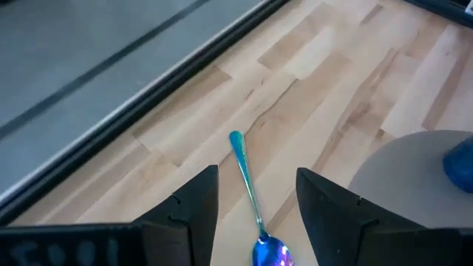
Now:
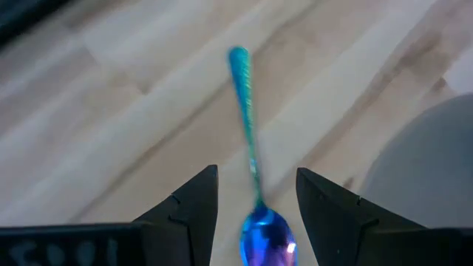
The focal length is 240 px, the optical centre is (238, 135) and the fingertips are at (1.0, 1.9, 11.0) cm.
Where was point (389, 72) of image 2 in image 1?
[340, 130]
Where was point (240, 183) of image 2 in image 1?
[245, 220]
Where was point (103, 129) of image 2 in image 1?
[152, 192]
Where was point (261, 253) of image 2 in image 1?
[265, 264]
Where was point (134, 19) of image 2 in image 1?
[171, 124]
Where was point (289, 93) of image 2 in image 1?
[272, 154]
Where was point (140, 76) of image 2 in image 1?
[175, 156]
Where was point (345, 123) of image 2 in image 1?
[316, 167]
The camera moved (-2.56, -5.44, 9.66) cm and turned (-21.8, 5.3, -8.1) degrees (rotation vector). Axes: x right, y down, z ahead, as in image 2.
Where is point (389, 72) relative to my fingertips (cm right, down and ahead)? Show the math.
In image 1: (340, 130)
Lens distortion: small
With the camera's turn undone = (340, 130) rotated by (21.8, -5.3, 8.1) degrees = (327, 50)
Shift in x = 327 - 389 = -62 px
Pixels from centre = 327 - 238 = 89 px
Depth = (focal length * move right - pixels from centre * move ahead) / shift = (240 * (-2.56) - 89 * 9.66) / (-62) = (-614.4 - 859.74) / (-62) = -1474.14 / (-62) = 23.8 cm
Right of the camera = (x - centre x) * depth / focal length = (389 - 238) * 23.8 / 240 = 15.0 cm
Down from the camera = (y - centre y) * depth / focal length = (72 - 135) * 23.8 / 240 = -6.2 cm
From the fingertips = (right, down, depth) - fingertips = (15.0, -6.2, 23.8) - (1.0, 1.9, 11.0) = (14.0, -8.1, 12.8) cm
Is that point where the fingertips would close? no
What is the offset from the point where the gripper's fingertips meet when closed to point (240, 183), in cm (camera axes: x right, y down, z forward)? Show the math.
In image 1: (245, 220)
Lens distortion: small
With the camera's turn undone = (245, 220) rotated by (21.8, -5.3, 8.1) degrees = (218, 124)
Shift in y = 124 - 183 = -59 px
Pixels from centre = 124 - 135 = -11 px
Depth = (focal length * move down - pixels from centre * move ahead) / shift = (240 * (-5.44) - (-11) * 9.66) / (-59) = (-1305.6 - (-106.26)) / (-59) = -1199.34 / (-59) = 20.3 cm
Right of the camera = (x - centre x) * depth / focal length = (240 - 238) * 20.3 / 240 = 0.2 cm
Down from the camera = (y - centre y) * depth / focal length = (183 - 135) * 20.3 / 240 = 4.1 cm
From the fingertips = (right, down, depth) - fingertips = (0.2, 4.1, 20.3) - (1.0, 1.9, 11.0) = (-0.8, 2.2, 9.3) cm
Is that point where the fingertips would close? no
